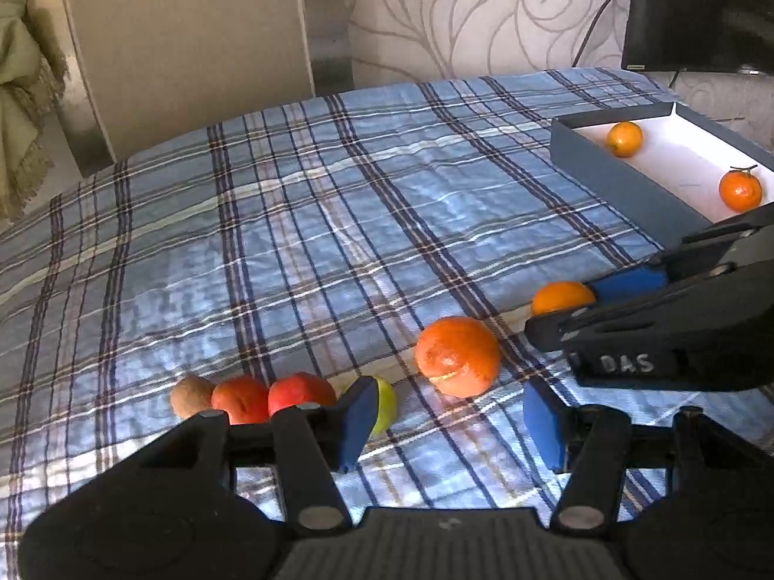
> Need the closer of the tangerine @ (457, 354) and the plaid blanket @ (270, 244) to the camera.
tangerine
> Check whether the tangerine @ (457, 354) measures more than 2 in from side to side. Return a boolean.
false
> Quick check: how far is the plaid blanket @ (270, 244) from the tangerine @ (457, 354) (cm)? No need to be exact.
18
